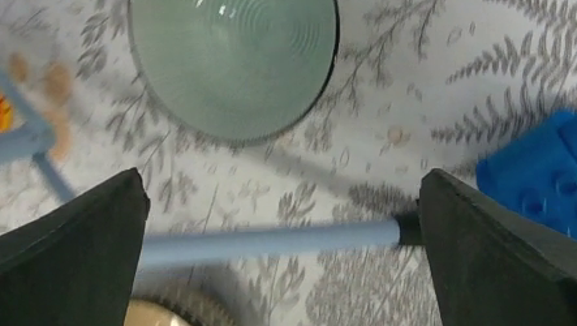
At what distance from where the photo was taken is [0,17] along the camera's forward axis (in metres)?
0.396

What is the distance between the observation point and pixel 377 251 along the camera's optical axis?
31.9 centimetres

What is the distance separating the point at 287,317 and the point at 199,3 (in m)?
0.196

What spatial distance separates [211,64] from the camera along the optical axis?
29.5 cm

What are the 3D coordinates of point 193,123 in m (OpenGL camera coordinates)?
(-0.048, 0.020, -0.282)

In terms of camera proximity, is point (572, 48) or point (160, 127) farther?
point (160, 127)

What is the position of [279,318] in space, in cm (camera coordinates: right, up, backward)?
(-0.6, -9.6, -36.0)

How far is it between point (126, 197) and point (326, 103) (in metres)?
0.191

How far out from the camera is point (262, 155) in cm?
33.4

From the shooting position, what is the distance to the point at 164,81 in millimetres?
286

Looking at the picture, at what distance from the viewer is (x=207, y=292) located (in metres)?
0.379

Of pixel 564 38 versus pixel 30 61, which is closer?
pixel 564 38

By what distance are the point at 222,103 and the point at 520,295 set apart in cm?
21.7

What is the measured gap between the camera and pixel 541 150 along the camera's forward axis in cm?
24.1

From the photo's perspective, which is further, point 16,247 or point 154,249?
point 154,249

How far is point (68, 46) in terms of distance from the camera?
0.376m

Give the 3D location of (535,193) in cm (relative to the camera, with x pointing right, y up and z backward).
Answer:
(10.5, -1.3, -24.0)

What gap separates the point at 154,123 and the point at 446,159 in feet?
0.602

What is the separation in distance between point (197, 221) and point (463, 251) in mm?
270

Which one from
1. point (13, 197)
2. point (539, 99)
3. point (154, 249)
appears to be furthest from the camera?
point (13, 197)

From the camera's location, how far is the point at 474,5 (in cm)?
26.4

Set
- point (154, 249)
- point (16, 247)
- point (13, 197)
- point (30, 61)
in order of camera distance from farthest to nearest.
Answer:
point (13, 197) > point (30, 61) > point (154, 249) > point (16, 247)

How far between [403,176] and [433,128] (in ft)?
0.102
